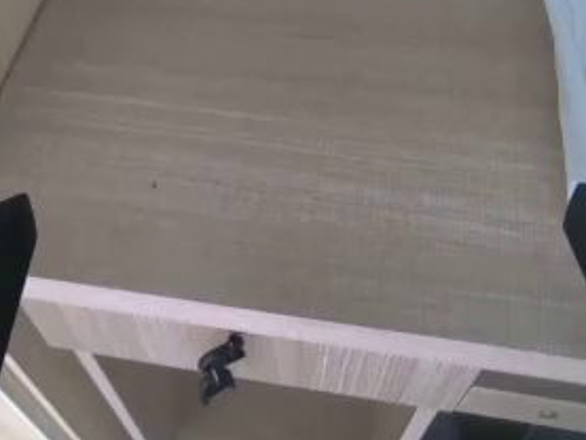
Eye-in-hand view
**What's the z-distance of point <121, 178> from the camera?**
40.4 centimetres.

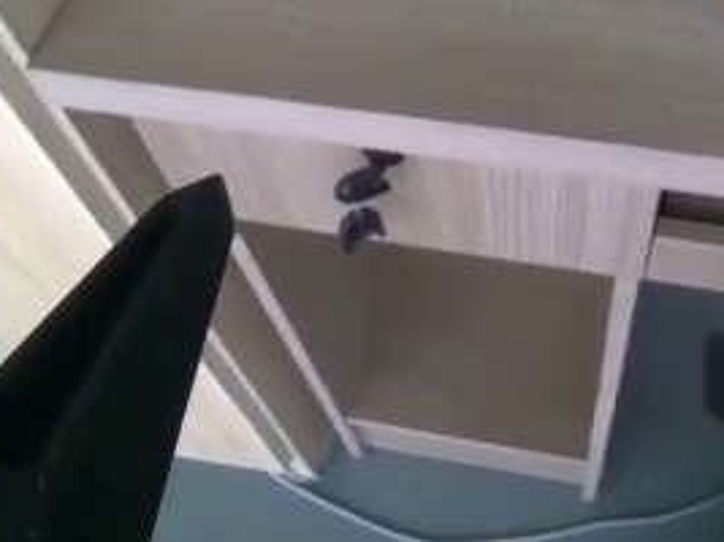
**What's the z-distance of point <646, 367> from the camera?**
109.3 centimetres.

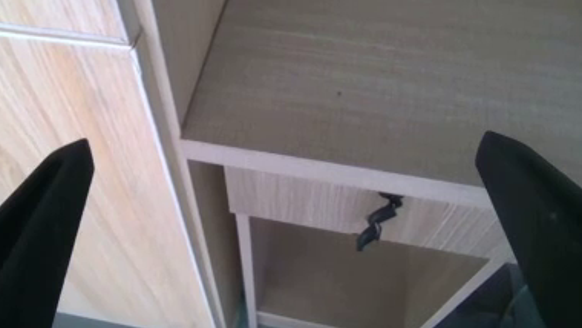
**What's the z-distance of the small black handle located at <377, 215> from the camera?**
42.4 centimetres.

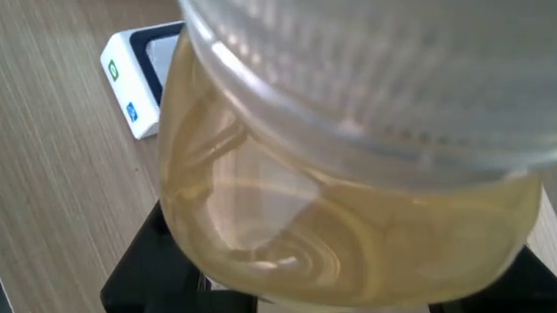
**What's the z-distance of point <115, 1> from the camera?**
37.1 centimetres.

